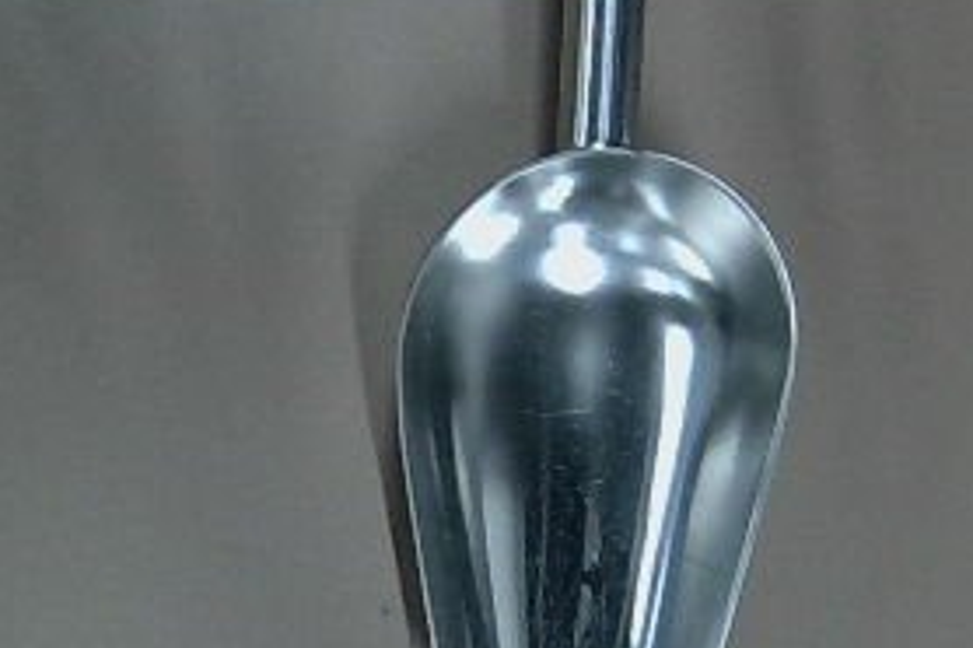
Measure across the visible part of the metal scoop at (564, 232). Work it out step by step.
True size ≈ 7.4 cm
Opposite edges: (449, 232), (768, 232)
Size in the image = 768 - 449 = 319 px
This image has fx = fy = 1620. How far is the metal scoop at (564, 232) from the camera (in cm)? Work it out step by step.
Depth = focal length · true size / size in the image = 1620 · 7.4 / 319 = 37.6 cm
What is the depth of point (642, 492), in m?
0.395
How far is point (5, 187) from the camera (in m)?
0.399
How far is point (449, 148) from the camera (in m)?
0.415
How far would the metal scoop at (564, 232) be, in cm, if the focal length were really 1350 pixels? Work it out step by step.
Depth = focal length · true size / size in the image = 1350 · 7.4 / 319 = 31.3 cm
